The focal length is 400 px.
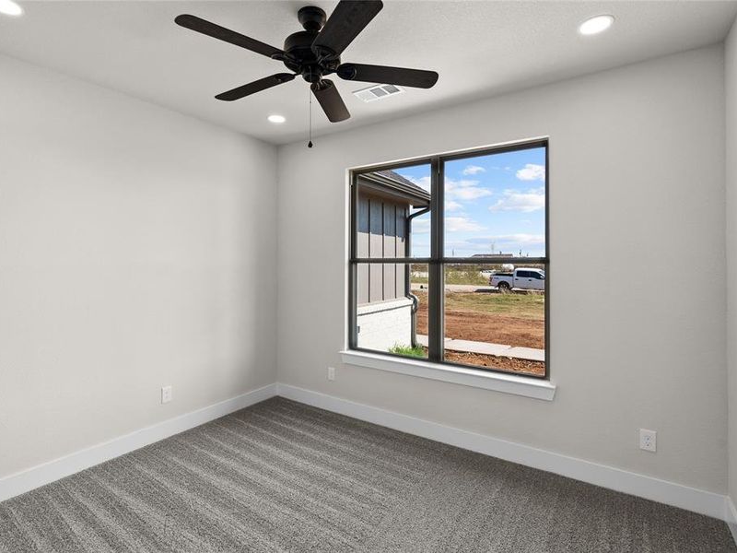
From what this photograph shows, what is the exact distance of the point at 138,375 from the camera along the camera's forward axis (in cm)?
295

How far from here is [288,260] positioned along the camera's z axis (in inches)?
159

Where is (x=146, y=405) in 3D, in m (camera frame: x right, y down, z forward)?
(-1.68, 0.98, 3.01)

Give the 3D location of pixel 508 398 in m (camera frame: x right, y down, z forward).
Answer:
(0.98, 0.86, 2.87)

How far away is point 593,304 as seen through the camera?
8.44 ft

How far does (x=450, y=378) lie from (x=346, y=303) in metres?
1.16

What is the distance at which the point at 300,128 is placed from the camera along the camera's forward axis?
357cm

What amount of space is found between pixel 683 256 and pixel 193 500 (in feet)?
10.2

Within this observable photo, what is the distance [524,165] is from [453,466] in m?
2.16

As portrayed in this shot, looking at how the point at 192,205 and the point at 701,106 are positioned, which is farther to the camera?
the point at 192,205

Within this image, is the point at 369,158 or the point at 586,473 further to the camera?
the point at 369,158

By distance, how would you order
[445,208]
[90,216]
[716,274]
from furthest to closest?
[445,208] → [90,216] → [716,274]

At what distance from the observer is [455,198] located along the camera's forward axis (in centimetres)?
323

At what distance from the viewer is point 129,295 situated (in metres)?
2.88

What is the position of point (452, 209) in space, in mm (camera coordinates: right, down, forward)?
(671, -534, 3246)

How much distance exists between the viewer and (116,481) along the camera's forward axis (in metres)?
2.48

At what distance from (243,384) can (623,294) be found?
3155 millimetres

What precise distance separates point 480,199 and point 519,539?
7.17 ft

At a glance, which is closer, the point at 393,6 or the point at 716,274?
the point at 393,6

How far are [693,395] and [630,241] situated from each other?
0.92 meters

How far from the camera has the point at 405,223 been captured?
11.5 feet

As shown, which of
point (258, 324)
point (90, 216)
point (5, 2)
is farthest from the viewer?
point (258, 324)

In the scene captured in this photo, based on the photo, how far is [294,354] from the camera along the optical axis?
4.02 m
